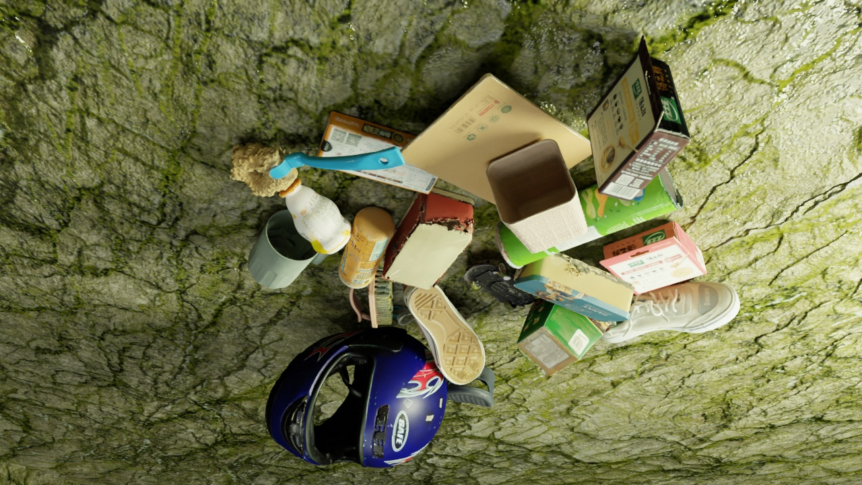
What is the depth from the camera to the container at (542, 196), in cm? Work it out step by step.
Edges: (518, 149), (555, 245)
True span across the view: about 12.5 cm
Span in pixels = sqrt((555 - 518)^2 + (245 - 149)^2) = 103 px
Focal length: about 620 px
Distance = focal length * true span / span in pixels = 620 * 12.5 / 103 = 75.2 cm
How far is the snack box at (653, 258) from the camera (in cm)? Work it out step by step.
Edges: (610, 273), (695, 243)
True span across the view: about 13.3 cm
Span in pixels = sqrt((695 - 610)^2 + (273 - 243)^2) = 90 px
Distance = focal length * true span / span in pixels = 620 * 13.3 / 90 = 91.6 cm
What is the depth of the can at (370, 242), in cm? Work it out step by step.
Edges: (380, 208), (353, 288)
True span across the view: about 12.6 cm
Span in pixels = sqrt((380 - 353)^2 + (288 - 208)^2) = 84 px
Distance = focal length * true span / span in pixels = 620 * 12.6 / 84 = 93.0 cm
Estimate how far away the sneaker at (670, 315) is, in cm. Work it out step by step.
Edges: (608, 330), (737, 313)
True span across the view: about 21.1 cm
Span in pixels = sqrt((737 - 608)^2 + (330 - 313)^2) = 130 px
Distance = focal length * true span / span in pixels = 620 * 21.1 / 130 = 100.6 cm
